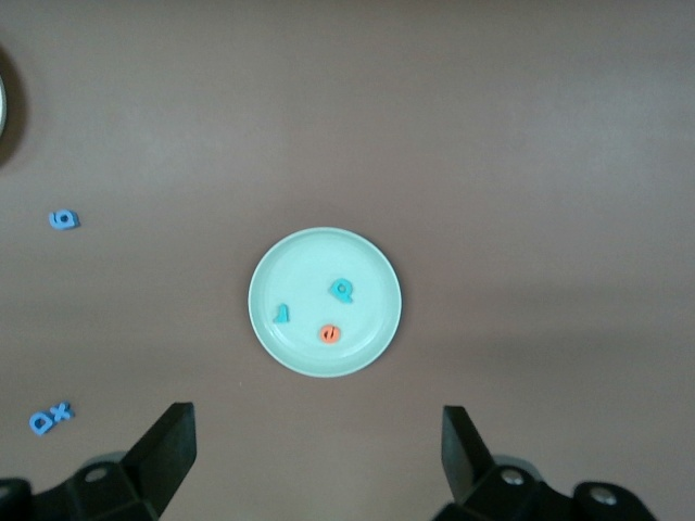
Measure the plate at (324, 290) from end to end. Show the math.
Real size ~ 19.8 cm
Endpoints: (249, 302), (401, 302)
Size in pixels = 401 - 249 = 152 px
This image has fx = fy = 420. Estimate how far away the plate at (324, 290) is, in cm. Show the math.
Depth = focal length * real size / size in pixels = 420 * 19.8 / 152 = 54.7 cm
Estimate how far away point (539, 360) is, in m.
0.572
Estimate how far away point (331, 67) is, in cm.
52.5
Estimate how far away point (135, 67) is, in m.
0.532
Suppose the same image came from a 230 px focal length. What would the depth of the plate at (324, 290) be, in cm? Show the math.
Depth = focal length * real size / size in pixels = 230 * 19.8 / 152 = 30.0 cm
